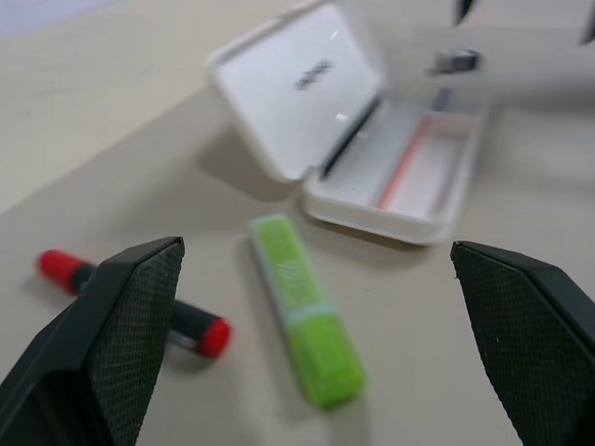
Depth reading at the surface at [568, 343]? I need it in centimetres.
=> About 6.2 cm.
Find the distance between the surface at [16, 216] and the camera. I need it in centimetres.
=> About 27.0 cm.
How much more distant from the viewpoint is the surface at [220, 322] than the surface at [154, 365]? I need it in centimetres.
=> About 9.9 cm.
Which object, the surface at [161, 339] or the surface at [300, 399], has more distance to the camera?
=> The surface at [300, 399].
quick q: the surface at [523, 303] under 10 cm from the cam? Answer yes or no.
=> Yes.
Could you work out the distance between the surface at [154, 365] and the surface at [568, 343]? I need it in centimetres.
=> About 7.5 cm.
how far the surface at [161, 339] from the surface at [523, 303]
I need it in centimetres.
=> About 7.2 cm.
